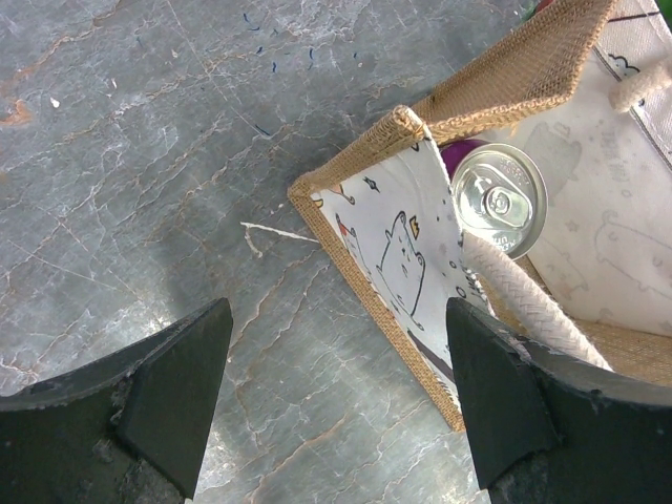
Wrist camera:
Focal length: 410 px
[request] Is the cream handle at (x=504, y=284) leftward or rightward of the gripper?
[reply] right
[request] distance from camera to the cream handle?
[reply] 0.114 m
